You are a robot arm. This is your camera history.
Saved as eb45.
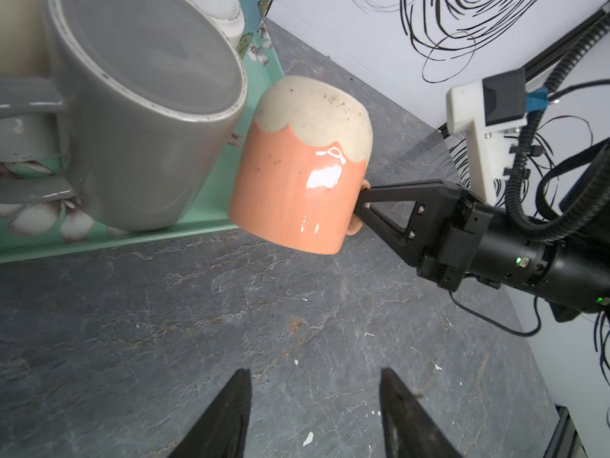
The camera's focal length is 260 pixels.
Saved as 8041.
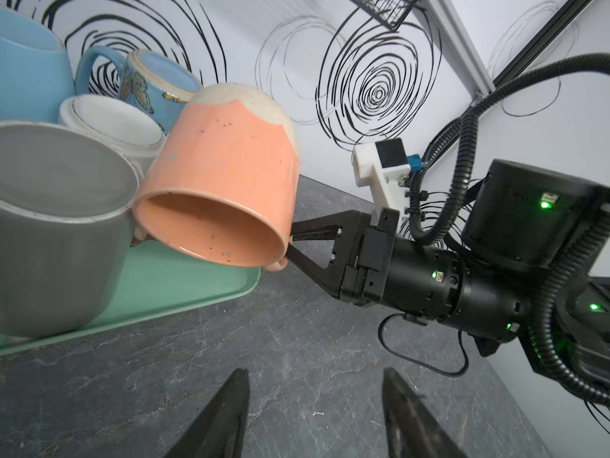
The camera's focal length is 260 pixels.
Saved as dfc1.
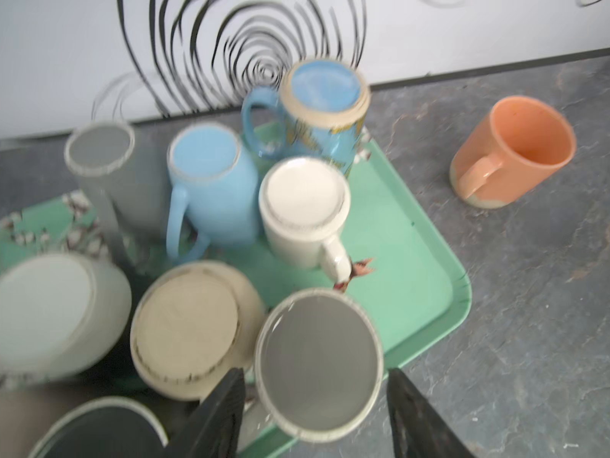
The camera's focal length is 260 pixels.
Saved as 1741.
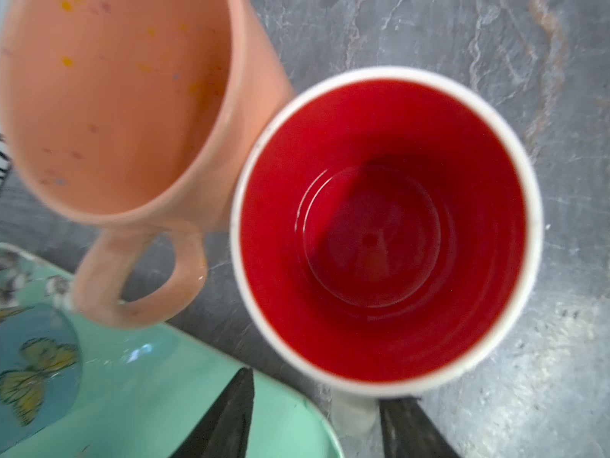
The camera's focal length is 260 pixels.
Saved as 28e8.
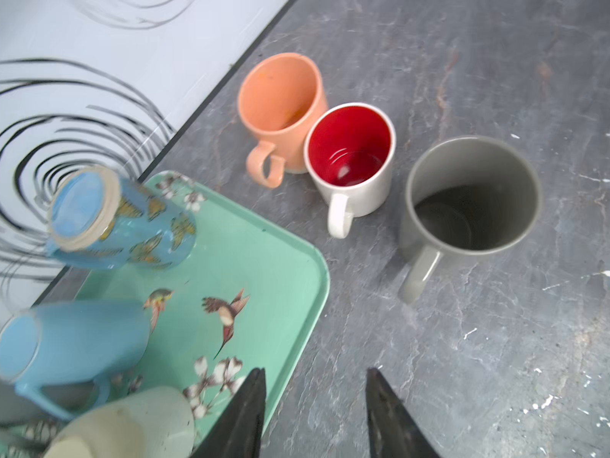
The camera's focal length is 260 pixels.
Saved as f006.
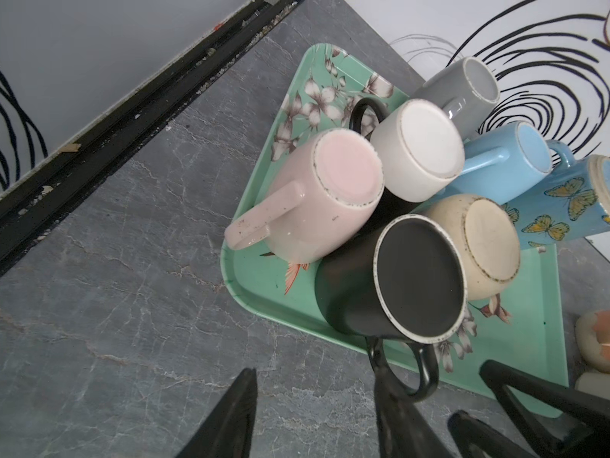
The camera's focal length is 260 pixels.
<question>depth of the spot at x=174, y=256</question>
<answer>21.0 centimetres</answer>
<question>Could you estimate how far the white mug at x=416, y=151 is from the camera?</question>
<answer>18.6 centimetres</answer>
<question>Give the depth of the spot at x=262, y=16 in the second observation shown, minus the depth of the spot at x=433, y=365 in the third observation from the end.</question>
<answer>37.2 centimetres</answer>
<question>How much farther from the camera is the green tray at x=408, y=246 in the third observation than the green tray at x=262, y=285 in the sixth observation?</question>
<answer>7.5 centimetres</answer>
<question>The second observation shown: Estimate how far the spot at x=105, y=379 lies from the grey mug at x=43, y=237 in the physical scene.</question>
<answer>11.8 centimetres</answer>
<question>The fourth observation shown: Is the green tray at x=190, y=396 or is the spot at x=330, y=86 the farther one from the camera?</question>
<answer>the green tray at x=190, y=396</answer>
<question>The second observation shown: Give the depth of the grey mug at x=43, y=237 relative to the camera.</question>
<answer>13.2 centimetres</answer>
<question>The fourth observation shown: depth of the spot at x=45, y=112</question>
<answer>9.5 centimetres</answer>
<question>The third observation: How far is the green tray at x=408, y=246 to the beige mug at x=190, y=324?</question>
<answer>24.0 centimetres</answer>
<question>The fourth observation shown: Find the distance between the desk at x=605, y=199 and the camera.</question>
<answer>12.1 centimetres</answer>
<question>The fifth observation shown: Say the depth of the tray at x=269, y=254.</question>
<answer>31.4 centimetres</answer>
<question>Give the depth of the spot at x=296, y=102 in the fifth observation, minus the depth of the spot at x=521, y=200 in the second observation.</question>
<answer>15.3 centimetres</answer>
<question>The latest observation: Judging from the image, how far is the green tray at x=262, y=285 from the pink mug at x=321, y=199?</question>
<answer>10.6 centimetres</answer>
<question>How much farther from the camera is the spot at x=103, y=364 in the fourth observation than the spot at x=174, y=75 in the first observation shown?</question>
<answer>7.2 centimetres</answer>
